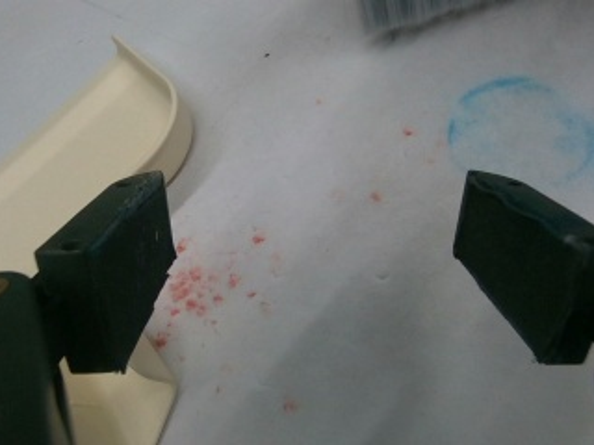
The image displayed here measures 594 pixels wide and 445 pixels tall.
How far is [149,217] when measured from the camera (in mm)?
96

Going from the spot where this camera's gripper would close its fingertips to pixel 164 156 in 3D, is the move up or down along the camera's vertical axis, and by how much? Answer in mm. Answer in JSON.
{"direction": "up", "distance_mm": 23}

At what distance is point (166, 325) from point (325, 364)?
0.201ft

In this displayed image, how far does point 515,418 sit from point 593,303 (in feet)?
0.177

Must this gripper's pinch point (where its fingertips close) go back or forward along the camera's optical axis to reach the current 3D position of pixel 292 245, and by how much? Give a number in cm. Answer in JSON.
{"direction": "forward", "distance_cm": 3.8}

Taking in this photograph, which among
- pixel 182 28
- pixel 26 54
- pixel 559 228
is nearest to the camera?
pixel 559 228

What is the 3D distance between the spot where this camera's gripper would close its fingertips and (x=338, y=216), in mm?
40

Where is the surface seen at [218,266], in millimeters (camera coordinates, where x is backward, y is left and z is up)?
(-151, 30, -16)

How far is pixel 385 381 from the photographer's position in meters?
0.118

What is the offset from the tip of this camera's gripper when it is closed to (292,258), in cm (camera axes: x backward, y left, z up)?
(-3.6, 0.5, -1.7)

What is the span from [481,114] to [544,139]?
23mm

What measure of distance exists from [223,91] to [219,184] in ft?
0.172

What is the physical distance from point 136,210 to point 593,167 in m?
0.136

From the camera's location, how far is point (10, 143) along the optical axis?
0.226 meters

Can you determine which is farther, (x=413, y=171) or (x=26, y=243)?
(x=26, y=243)

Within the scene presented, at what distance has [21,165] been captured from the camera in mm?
210

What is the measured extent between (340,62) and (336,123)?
3.4 cm

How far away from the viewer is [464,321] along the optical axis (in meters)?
0.119

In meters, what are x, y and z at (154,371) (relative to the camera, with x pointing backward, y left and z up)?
(-0.136, 0.048, -0.051)

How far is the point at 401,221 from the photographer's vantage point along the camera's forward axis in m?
0.138

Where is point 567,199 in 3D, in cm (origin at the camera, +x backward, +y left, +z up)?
(-12.6, -8.4, 0.7)

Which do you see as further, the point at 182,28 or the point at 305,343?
the point at 182,28

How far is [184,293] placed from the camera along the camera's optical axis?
150 millimetres

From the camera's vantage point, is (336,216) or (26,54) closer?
(336,216)

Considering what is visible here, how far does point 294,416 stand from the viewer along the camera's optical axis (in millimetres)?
121

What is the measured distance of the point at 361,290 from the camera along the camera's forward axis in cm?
13.2

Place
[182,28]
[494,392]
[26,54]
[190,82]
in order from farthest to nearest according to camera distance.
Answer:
[26,54], [182,28], [190,82], [494,392]
